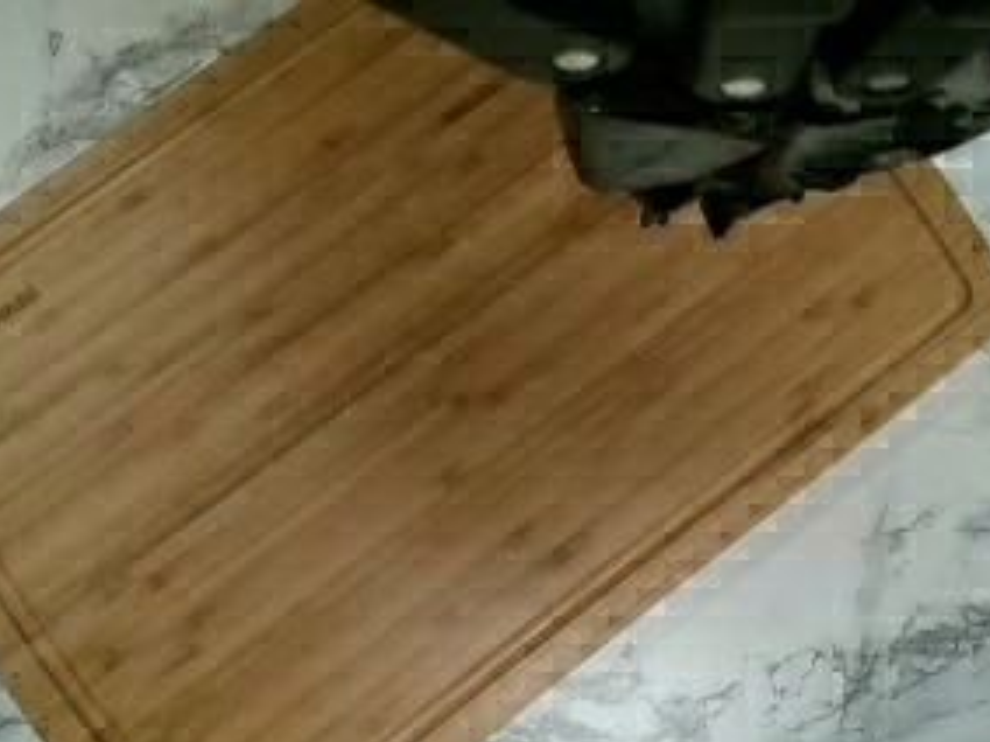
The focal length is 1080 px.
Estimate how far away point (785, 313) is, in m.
0.436
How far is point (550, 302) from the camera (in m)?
0.441
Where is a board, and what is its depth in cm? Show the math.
Pixel: (407, 456)
Opposite edges: (202, 71), (619, 629)
Span in the image = √((619 - 202)² + (629 - 71)²) = 697 px
True span ≈ 29.4 cm
Depth = focal length · true span / span in the image = 1080 · 29.4 / 697 = 45.6 cm
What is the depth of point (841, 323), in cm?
43.5
